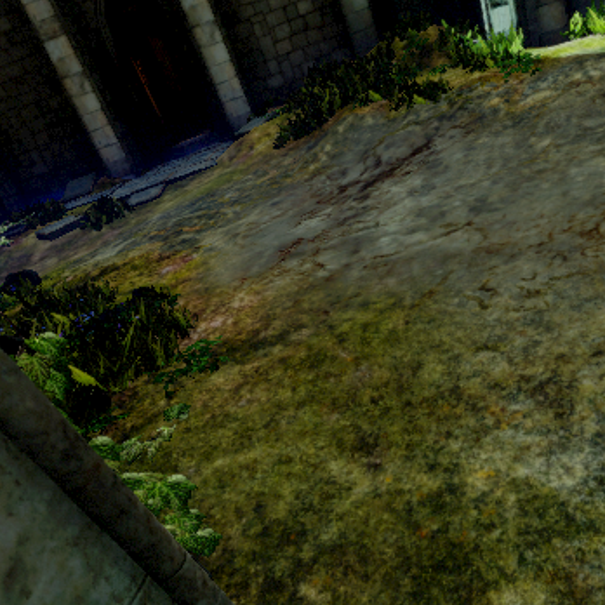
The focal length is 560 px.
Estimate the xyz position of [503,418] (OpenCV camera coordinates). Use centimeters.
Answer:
(99, 57, 260)

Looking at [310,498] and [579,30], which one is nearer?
[310,498]

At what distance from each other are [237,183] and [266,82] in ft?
17.9

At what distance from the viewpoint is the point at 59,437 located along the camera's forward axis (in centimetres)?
77

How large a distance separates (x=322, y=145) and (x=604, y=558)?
756cm

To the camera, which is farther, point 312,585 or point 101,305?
point 101,305

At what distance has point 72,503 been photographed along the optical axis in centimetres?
80

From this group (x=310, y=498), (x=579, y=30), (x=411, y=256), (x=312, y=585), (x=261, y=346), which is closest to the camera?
(x=312, y=585)

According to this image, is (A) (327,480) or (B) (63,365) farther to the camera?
(A) (327,480)

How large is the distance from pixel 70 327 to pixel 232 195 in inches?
149

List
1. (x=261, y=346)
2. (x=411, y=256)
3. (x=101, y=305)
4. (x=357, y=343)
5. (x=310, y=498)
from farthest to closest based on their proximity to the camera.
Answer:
(x=101, y=305) → (x=411, y=256) → (x=261, y=346) → (x=357, y=343) → (x=310, y=498)

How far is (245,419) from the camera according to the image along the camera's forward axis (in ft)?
10.8

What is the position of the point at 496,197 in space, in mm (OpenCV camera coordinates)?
(1722, -915, 4807)

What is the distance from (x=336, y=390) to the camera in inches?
127

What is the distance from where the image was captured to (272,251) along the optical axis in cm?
577

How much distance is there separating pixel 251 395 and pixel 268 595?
1.40m

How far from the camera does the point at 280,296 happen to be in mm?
4662

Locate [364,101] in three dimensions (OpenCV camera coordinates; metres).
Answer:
(1.03, -3.14, 9.03)

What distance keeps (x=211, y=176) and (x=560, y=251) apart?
29.0 feet

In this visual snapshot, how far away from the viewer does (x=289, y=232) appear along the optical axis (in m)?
6.11

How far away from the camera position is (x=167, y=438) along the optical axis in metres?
3.29

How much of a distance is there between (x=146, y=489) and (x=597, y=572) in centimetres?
175

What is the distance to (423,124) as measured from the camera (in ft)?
24.6
